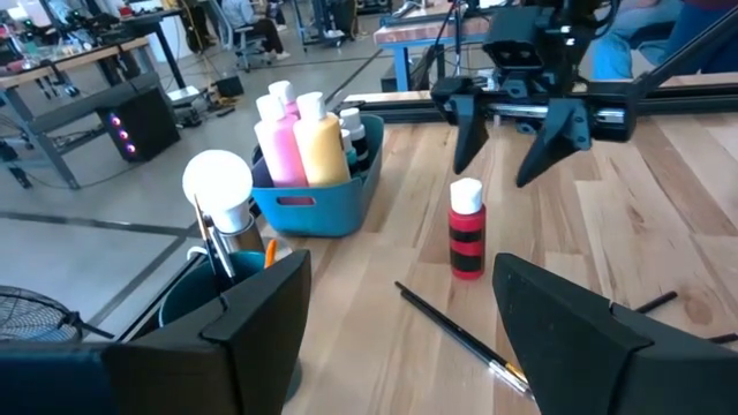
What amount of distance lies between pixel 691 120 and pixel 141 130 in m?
3.606

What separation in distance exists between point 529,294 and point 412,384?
8.99 inches

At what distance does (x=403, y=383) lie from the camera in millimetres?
287

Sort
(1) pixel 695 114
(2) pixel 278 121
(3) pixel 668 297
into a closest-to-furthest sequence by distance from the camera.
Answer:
(3) pixel 668 297, (2) pixel 278 121, (1) pixel 695 114

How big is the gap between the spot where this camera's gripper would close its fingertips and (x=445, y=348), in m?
0.223

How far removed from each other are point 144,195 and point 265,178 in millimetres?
2659

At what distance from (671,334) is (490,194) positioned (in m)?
0.431

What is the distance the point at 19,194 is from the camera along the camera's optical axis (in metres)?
3.036

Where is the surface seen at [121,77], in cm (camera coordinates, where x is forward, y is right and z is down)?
(348.4, -235.4, -125.2)

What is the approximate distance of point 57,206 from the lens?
8.931 ft

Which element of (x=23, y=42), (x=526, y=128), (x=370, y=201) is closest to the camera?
(x=526, y=128)

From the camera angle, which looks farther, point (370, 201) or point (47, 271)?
point (47, 271)

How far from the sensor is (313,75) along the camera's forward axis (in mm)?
4374

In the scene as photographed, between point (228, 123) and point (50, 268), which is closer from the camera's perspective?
point (50, 268)

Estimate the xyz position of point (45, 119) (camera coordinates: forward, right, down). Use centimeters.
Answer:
(281.6, -248.5, -69.6)

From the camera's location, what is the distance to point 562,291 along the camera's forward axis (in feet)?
0.261

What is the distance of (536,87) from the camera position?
0.338 metres

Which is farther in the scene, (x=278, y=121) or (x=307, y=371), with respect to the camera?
(x=278, y=121)

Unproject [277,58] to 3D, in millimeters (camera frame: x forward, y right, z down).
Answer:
(5172, -1306, -2118)

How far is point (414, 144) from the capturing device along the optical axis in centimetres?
63.3

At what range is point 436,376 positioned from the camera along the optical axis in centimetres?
28.7

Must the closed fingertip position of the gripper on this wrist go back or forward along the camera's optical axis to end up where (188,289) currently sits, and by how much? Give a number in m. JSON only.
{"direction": "forward", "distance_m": 0.155}

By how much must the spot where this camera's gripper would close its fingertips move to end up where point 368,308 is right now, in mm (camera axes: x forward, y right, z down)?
(244, -13, 73)

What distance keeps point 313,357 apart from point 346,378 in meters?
0.037

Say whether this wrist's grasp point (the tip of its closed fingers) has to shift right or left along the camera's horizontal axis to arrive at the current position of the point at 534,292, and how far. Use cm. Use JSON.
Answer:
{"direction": "right", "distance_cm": 2.7}

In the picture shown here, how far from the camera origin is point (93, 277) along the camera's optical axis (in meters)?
1.932

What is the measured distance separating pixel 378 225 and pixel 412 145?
222 mm
